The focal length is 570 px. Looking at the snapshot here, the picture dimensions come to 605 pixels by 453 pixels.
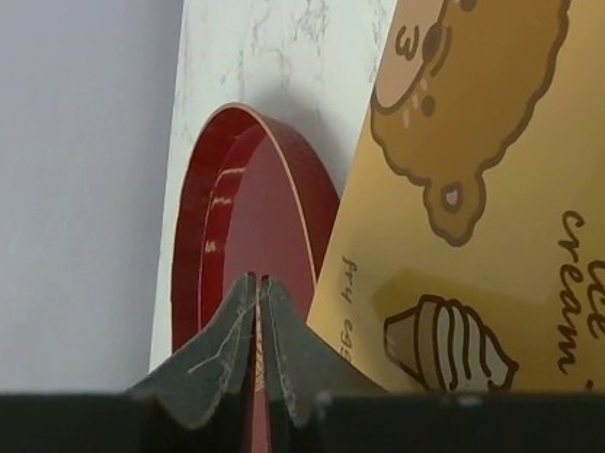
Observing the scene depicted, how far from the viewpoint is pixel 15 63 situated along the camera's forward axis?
0.606m

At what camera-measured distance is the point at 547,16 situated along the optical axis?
93 millimetres

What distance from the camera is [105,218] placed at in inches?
28.52

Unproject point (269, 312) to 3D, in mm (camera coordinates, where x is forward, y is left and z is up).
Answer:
(117, 7, -18)

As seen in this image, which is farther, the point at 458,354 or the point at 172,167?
the point at 172,167

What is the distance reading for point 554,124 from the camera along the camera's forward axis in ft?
0.300

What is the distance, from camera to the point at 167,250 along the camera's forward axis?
25.71 inches

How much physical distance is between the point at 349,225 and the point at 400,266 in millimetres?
25

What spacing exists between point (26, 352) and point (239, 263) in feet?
1.641

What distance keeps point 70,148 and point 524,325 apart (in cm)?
66.4

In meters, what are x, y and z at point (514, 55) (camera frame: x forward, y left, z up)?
(0.099, -0.036, 0.029)

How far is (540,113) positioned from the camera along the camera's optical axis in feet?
0.308

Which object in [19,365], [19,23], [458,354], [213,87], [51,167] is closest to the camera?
[458,354]

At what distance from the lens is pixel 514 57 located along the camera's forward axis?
0.325 feet

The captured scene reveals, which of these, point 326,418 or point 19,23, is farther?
point 19,23

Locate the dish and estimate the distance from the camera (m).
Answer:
[246, 203], 0.402 m

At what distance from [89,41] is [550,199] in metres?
0.639

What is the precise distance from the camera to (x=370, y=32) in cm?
25.4
